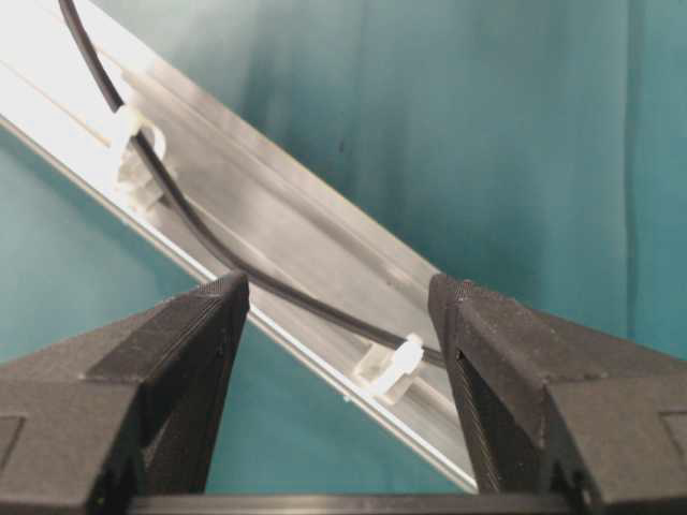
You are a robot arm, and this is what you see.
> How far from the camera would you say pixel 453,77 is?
33.6cm
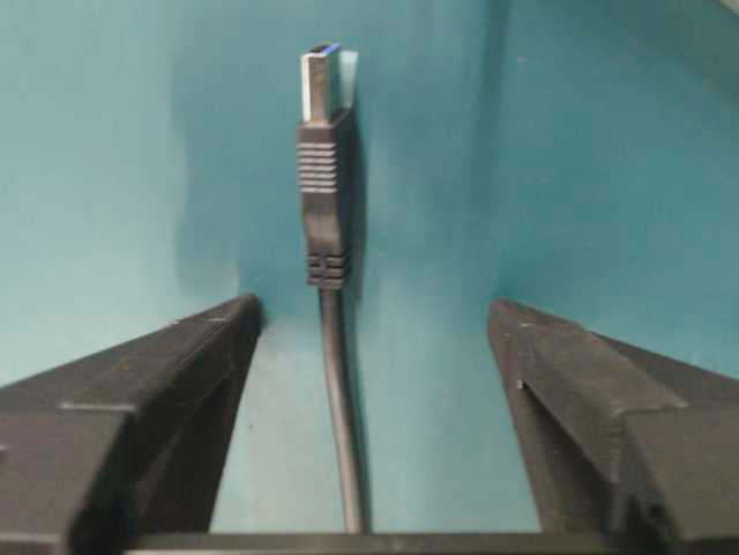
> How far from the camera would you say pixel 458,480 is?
17.9cm
